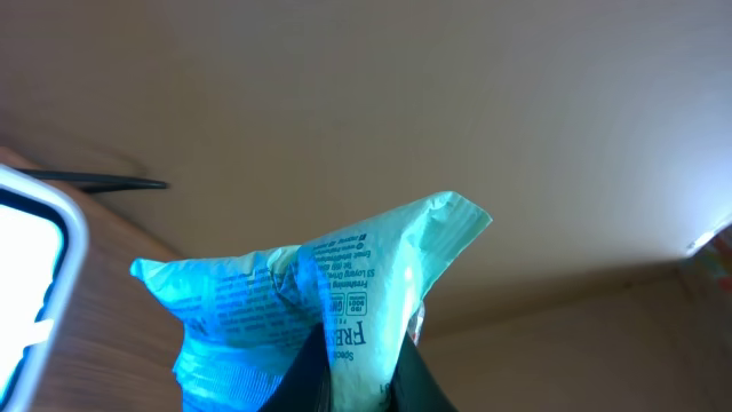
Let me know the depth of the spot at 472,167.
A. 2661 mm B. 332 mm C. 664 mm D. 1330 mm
B
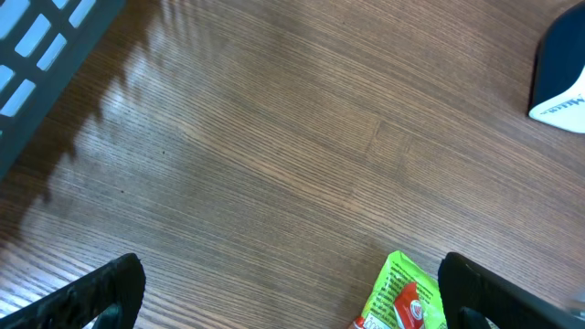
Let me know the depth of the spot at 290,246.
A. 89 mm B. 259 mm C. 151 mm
B
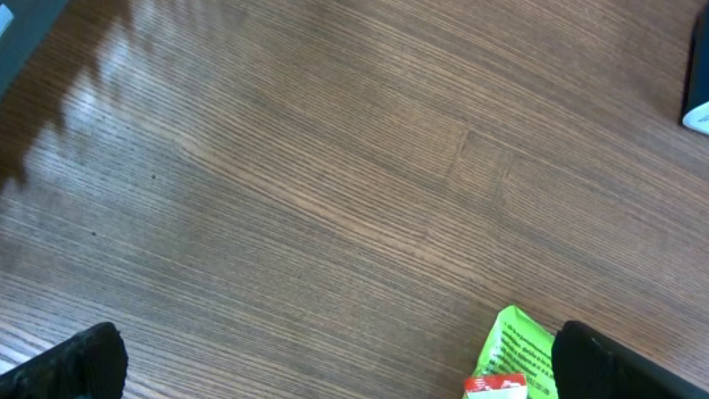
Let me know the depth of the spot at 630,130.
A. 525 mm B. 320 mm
B
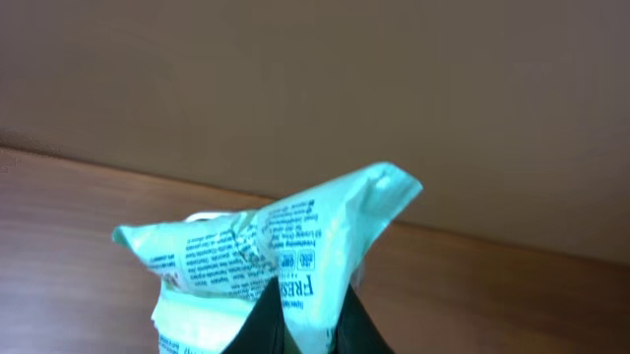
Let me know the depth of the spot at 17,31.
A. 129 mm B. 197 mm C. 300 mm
C
